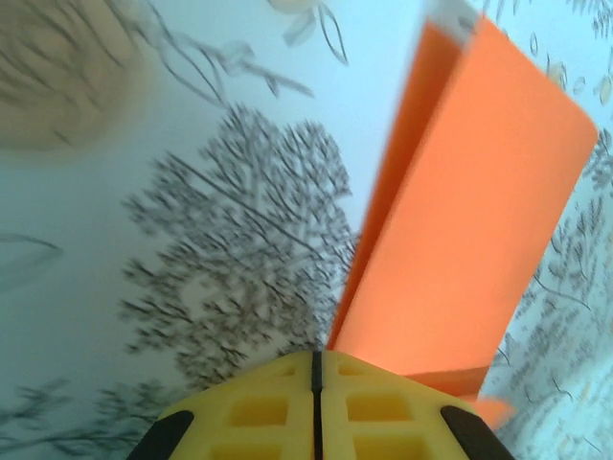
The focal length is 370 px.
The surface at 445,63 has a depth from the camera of 3.6 inches.
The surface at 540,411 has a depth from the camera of 8.9 inches.
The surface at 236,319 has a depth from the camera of 3.0 inches.
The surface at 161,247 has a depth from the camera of 2.5 inches.
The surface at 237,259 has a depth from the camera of 2.9 inches.
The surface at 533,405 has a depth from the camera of 8.4 inches.
